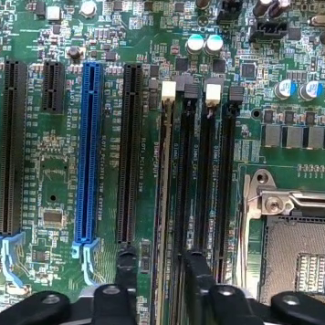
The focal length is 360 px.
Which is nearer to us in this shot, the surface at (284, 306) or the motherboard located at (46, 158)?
The surface at (284, 306)
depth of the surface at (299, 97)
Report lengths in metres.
0.185 m
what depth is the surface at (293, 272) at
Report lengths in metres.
0.186 m
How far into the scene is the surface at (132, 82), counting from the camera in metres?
0.177 m
